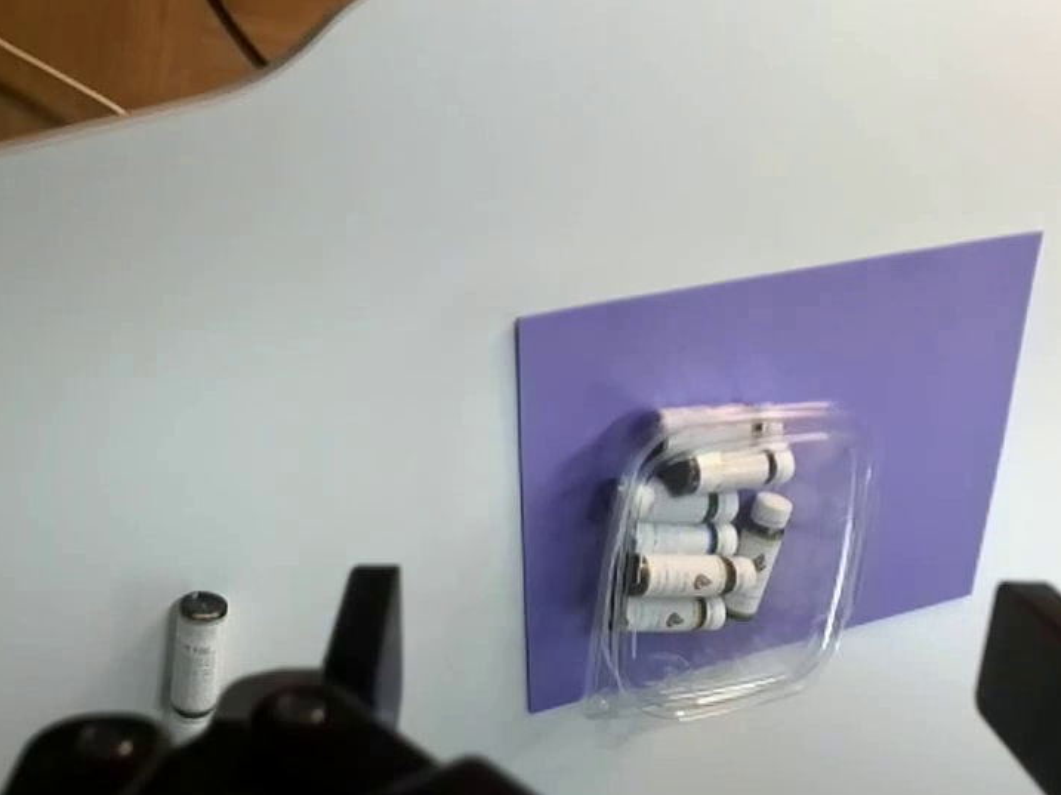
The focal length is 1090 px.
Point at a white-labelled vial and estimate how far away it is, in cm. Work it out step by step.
Pixel: (761, 538)
Endpoints: (733, 617), (776, 494)
Size in pixels = sqrt((776 - 733)^2 + (617 - 494)^2) = 130 px
True size: about 8.1 cm
Depth = focal length * true size / size in pixels = 1090 * 8.1 / 130 = 67.9 cm
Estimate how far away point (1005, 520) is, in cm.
72.7
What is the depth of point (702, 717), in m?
0.718
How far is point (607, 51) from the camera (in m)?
0.496
